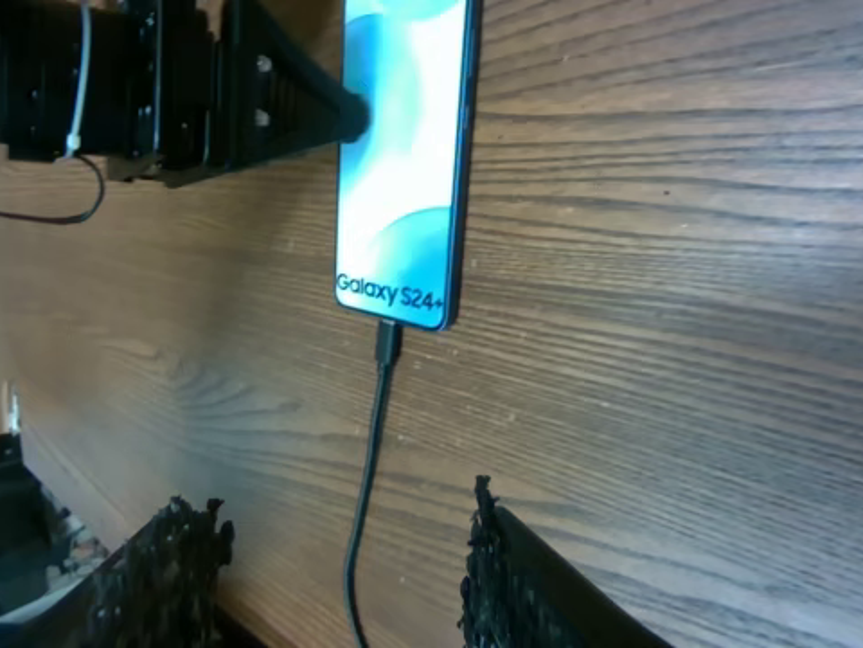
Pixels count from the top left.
the phone @ x=412, y=36 sideways distance from gripper: 2.7cm right
Aim at the phone @ x=412, y=36 image vertical direction: Up
the phone @ x=412, y=36 camera depth: 25.7cm
